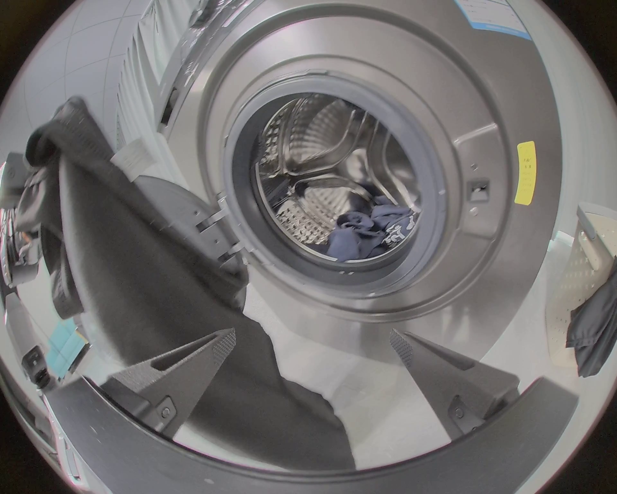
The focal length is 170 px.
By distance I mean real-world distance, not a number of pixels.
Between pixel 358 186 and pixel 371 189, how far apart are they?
0.037m

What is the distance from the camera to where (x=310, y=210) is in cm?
58.8

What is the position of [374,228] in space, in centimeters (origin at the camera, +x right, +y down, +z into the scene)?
(17.2, -4.8, 42.6)

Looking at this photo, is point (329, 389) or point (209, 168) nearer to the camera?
point (209, 168)

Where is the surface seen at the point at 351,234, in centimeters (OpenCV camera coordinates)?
(8.6, -2.4, 33.7)

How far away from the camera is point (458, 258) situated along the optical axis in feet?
0.491

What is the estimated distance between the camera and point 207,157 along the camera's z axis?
255 mm

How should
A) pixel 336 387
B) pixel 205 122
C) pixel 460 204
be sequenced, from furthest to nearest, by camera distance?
pixel 336 387, pixel 205 122, pixel 460 204

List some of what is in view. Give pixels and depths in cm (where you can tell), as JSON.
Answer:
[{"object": "drum", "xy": [334, 180], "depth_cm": 47.5}, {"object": "hanging cloth", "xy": [148, 283]}]

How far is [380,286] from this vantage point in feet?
0.770

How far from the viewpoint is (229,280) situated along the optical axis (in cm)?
32.7

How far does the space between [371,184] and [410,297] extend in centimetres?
31.9

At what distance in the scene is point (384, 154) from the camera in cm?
35.9

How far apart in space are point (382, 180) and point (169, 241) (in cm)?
50.5

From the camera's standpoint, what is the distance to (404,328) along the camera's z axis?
0.847ft

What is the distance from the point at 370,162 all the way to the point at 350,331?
419 mm

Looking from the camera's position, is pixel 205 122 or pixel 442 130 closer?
pixel 442 130

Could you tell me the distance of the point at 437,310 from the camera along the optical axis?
0.655 ft
